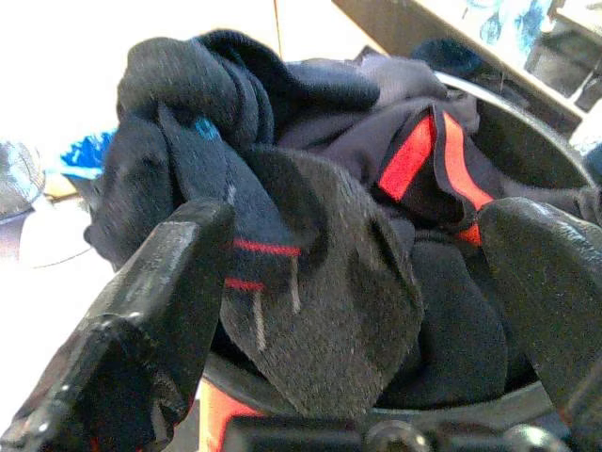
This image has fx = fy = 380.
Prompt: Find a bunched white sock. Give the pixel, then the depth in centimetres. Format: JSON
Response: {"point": null, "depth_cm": null}

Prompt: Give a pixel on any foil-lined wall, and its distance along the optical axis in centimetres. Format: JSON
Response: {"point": null, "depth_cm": null}

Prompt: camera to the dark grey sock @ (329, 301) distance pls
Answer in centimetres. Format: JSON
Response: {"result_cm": 13.6}

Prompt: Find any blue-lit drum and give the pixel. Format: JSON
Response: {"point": null}

